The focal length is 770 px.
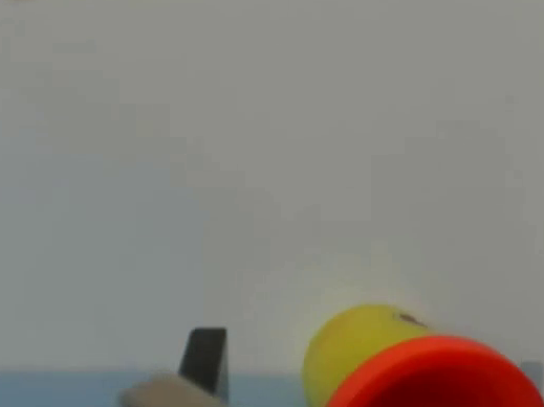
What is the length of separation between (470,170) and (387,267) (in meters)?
0.033

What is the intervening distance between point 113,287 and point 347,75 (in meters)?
0.078

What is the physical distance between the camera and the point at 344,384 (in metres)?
0.170

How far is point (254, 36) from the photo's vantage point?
0.186 meters

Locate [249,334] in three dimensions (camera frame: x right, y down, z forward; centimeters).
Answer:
(-0.6, 3.4, 19.8)

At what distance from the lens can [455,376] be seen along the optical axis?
0.172 m

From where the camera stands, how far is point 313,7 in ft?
0.613

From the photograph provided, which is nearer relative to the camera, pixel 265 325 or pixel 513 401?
pixel 513 401

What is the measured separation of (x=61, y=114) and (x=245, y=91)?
4.4cm

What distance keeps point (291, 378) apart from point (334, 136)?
0.212ft

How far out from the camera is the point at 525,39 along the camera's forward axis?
7.65 inches

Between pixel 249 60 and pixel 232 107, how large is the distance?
0.039 ft

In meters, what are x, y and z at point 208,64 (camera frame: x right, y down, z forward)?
(-0.015, -0.033, 0.186)

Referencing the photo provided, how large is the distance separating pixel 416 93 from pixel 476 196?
3.1 centimetres

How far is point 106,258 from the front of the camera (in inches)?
7.49

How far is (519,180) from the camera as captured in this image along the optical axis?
0.200 meters

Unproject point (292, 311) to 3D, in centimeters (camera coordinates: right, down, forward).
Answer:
(0.5, 2.8, 19.8)

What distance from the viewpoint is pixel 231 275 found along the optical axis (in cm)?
19.5

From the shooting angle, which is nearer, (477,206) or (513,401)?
(513,401)

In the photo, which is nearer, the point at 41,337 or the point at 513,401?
the point at 513,401

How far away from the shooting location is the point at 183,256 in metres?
0.193
